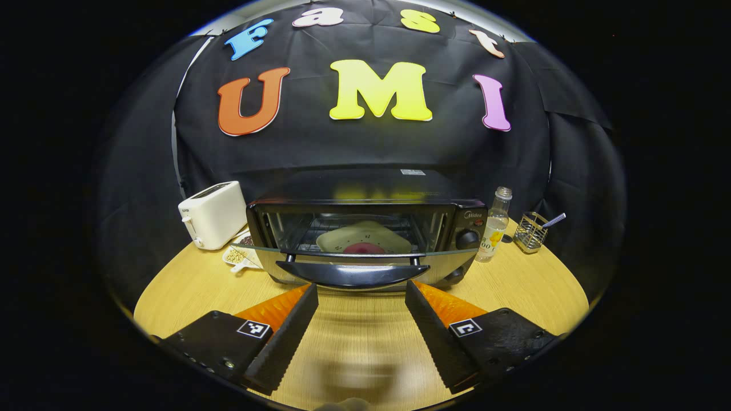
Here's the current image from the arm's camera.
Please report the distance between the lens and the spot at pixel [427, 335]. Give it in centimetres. 8.3 cm.
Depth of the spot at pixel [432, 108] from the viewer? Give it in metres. 0.477 m.
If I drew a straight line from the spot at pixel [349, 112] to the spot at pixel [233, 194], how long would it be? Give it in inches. 17.7 in.
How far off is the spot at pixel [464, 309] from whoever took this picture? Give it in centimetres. 8.7 cm.
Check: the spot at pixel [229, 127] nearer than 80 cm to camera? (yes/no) Yes.
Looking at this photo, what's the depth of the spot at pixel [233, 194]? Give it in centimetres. 44.0 cm.
